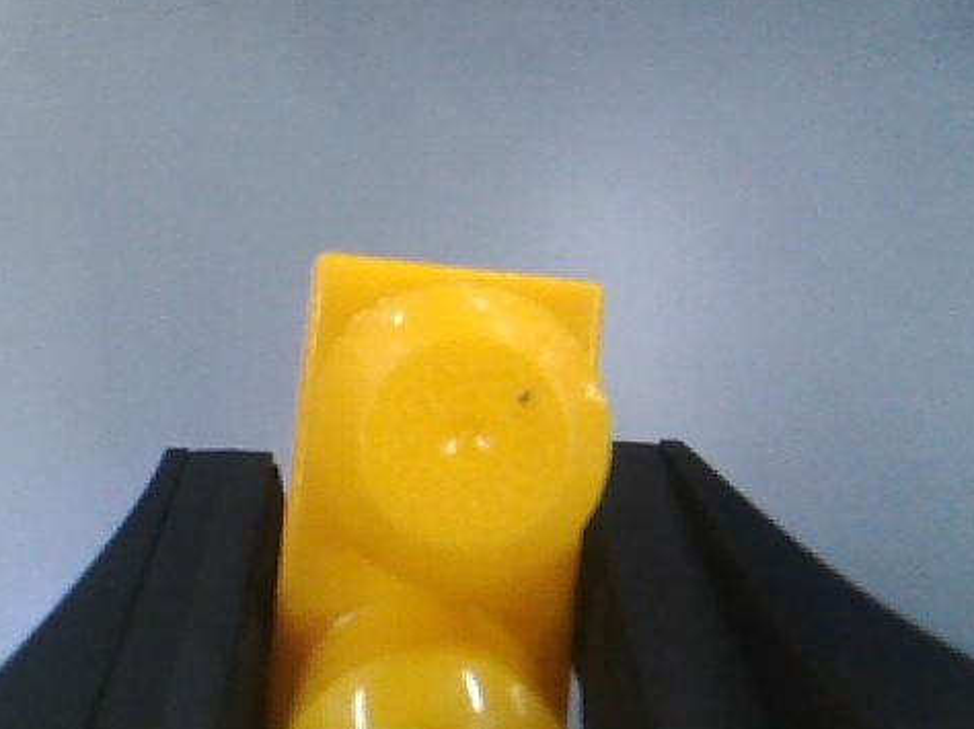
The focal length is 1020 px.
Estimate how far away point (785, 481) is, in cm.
119.0
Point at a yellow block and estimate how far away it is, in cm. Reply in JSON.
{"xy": [453, 436], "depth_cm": 10.7}
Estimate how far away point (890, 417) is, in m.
1.244
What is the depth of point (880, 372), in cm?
127.1
